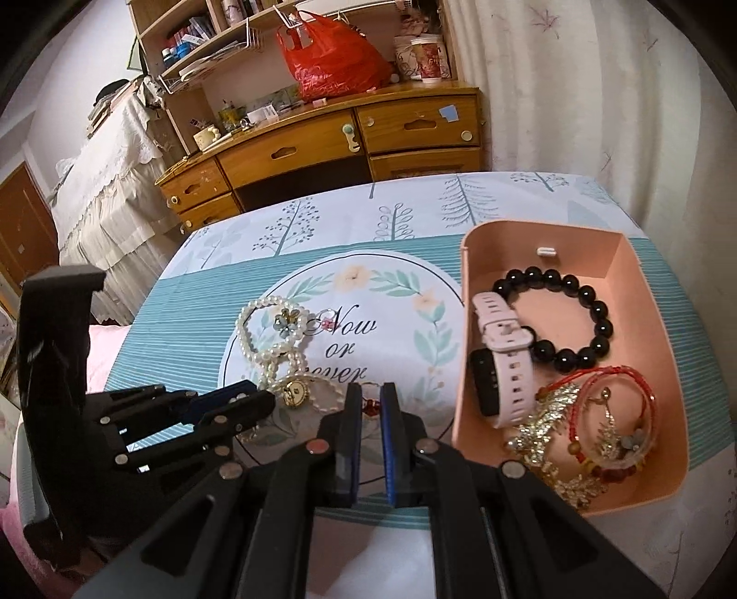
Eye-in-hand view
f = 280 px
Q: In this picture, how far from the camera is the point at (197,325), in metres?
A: 0.254 metres
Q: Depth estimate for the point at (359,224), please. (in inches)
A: 11.4 inches
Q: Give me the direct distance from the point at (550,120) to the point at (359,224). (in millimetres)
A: 389 millimetres
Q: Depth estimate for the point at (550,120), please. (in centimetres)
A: 31.1 centimetres
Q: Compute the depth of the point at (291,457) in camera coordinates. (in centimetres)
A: 7.0 centimetres
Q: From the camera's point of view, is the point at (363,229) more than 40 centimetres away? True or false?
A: False
